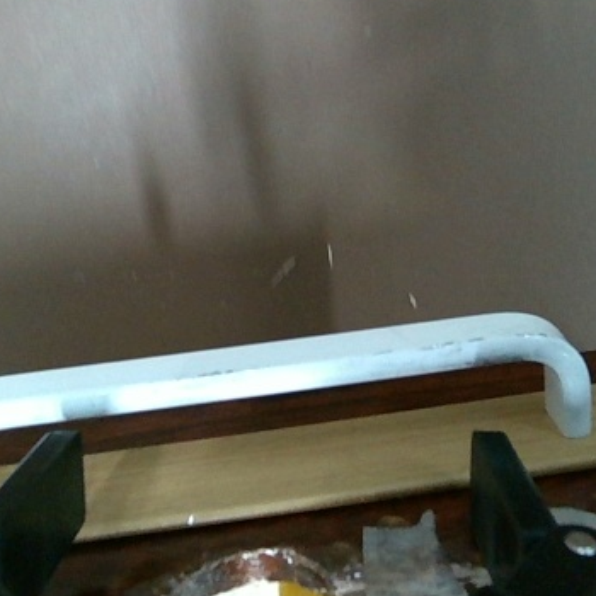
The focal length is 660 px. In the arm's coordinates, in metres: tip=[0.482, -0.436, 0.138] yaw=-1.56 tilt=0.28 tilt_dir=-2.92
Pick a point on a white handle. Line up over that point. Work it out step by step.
White handle: pixel (247, 382)
Spot straight below the gripper: (277, 225)
Gap right in the picture ≈ -0.008 m
Gap up in the picture ≈ 0.009 m, after correcting for the viewing angle (in raw pixels, the point is below the landing spot)
Picture right, in the arm's axes = (cos(yaw), sin(yaw)) = (cos(-1.56), sin(-1.56)) = (0.011, -1.000)
Picture up, in the arm's axes = (-sin(yaw), cos(yaw)) = (1.000, 0.011)
Move = gap right · picture right + gap up · picture up = -0.008 · (0.011, -1.000) + 0.009 · (1.000, 0.011) = (0.009, 0.008) m
Target = tip + move = (0.482, -0.436) + (0.009, 0.008) = (0.491, -0.428) m
Length of the move = √(0.009² + 0.008²) = 0.012 m
Already lined up (within 0.02 m)? 0.012 < 0.02, so yes
